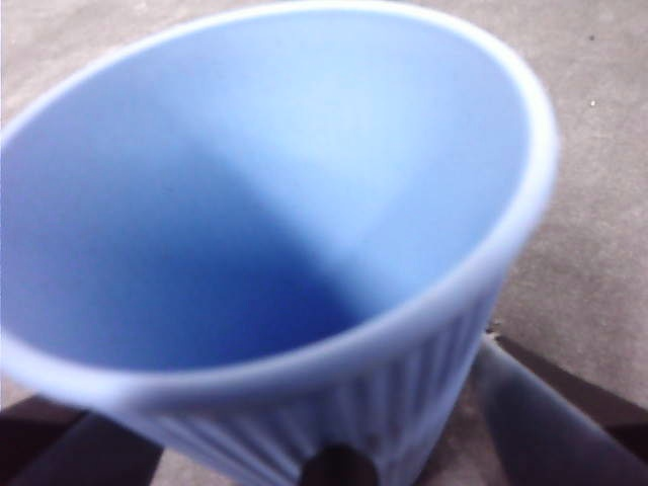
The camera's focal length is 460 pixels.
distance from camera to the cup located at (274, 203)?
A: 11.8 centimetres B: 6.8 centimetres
A
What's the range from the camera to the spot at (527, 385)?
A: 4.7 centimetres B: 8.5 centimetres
B
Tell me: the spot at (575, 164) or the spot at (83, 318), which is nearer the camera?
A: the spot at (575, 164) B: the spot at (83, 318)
B
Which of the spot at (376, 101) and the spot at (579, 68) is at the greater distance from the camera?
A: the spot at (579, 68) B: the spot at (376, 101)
A
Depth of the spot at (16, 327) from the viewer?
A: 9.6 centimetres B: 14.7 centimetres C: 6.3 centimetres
C
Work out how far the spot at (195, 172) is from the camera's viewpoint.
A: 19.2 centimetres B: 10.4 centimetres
B
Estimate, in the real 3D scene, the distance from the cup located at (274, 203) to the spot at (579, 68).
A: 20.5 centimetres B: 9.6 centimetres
A
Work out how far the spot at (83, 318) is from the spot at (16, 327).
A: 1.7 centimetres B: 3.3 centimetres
A
